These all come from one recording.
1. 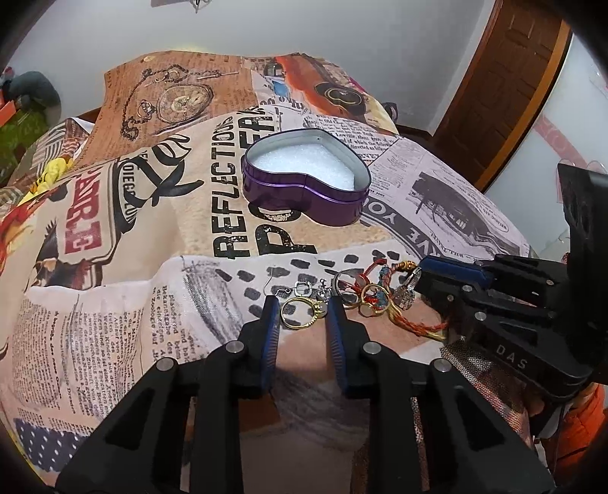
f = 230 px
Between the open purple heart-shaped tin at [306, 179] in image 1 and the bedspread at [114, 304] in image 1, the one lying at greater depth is the open purple heart-shaped tin.
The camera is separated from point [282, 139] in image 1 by 198 mm.
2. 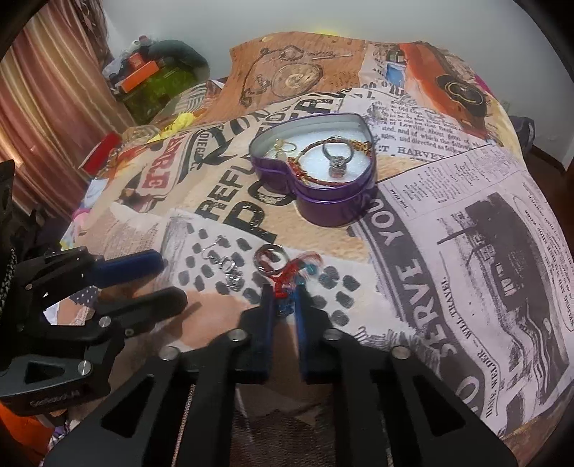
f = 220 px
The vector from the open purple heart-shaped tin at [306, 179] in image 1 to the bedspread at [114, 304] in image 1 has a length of 156 mm.
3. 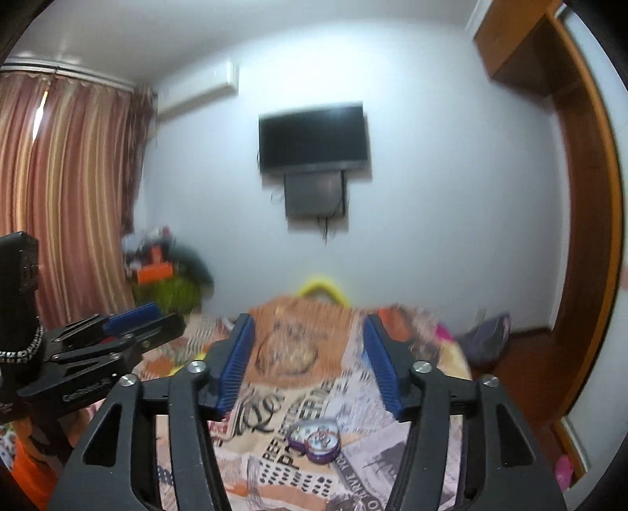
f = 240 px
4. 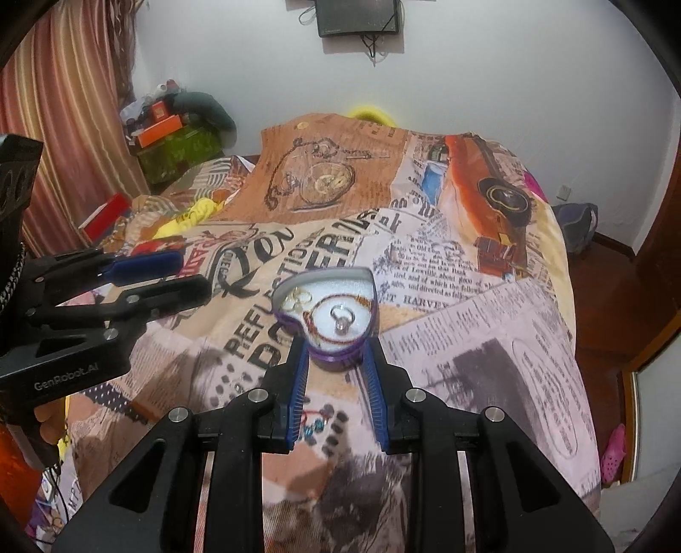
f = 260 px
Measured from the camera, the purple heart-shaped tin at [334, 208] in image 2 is 134 mm away.
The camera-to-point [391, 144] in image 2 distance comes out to 175 mm.
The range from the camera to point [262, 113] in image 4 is 1345 mm.
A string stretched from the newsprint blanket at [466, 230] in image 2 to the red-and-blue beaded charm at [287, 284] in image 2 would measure 129 mm.
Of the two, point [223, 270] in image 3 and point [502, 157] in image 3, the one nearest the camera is point [502, 157] in image 3.
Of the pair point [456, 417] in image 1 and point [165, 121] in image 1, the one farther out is point [165, 121] in image 1.
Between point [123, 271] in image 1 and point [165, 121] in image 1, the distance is 385 mm.
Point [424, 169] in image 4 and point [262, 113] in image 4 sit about 1284 mm from each other.
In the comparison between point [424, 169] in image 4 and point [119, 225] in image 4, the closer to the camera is point [424, 169] in image 4.
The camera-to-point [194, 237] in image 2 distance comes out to 157 mm.
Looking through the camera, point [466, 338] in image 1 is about 93 mm away.
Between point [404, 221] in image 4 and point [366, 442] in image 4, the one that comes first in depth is point [366, 442] in image 4.
